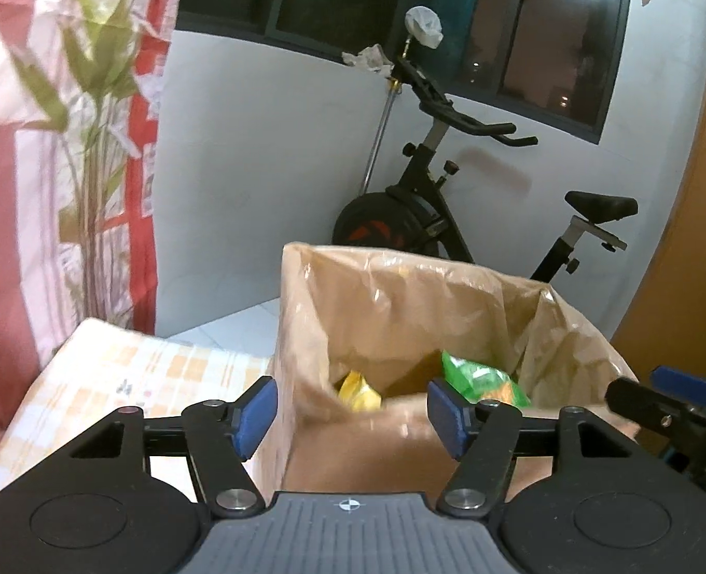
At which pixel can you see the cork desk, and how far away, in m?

No cork desk in this image

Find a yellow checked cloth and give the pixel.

(x=115, y=378)

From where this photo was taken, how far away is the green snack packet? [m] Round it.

0.37

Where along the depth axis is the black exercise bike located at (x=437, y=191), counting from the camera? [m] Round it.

1.30

